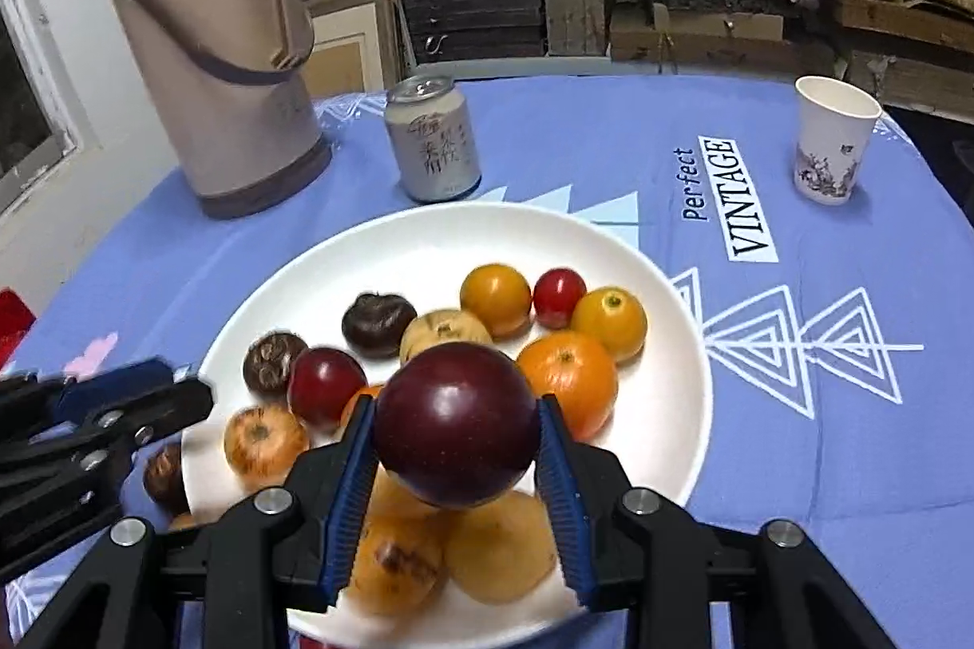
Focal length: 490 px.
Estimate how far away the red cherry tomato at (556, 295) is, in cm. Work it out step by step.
Actual size ≈ 3.2 cm
Edge pixels: (540, 324), (571, 270)
Size in the image = √((571 - 540)² + (324 - 270)²) = 62 px
Distance from the camera = focal length × actual size / size in the image = 490 × 3.2 / 62 = 25.3 cm
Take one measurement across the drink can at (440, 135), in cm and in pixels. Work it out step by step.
Actual size ≈ 6.2 cm
Edge pixels: (392, 148), (471, 128)
Size in the image = √((471 - 392)² + (148 - 128)²) = 81 px
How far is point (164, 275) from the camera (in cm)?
39.9
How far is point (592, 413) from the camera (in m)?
0.19
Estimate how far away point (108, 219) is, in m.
1.17
